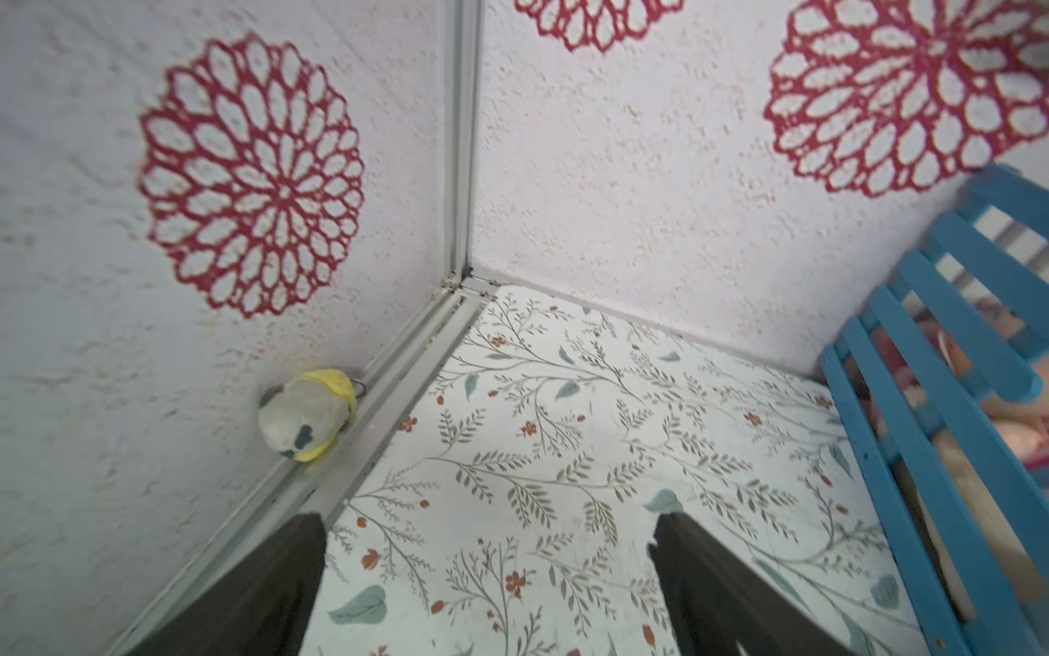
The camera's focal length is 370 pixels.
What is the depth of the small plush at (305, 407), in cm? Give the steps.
Physical span ≈ 5.8 cm
Edges: (279, 387), (339, 433)
Apparent span = √((339 - 279)² + (433 - 387)²) = 76 px
Distance from the camera = focal length · physical span / apparent span = 370 · 5.8 / 76 = 28.2 cm
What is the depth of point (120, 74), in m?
0.167
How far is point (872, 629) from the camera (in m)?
0.236
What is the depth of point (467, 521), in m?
0.263
